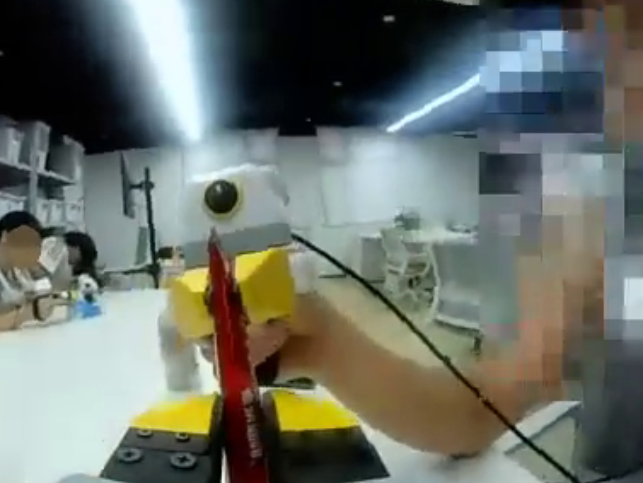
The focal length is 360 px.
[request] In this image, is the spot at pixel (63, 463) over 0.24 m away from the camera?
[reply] Yes.
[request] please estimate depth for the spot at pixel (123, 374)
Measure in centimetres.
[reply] 68.6 cm.
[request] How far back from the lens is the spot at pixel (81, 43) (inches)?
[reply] 82.3 in.
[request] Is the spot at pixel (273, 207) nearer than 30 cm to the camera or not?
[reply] Yes.
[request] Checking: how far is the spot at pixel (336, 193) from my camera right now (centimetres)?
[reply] 518.6 cm.
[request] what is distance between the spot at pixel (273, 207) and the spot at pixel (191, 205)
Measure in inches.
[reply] 2.1 in.
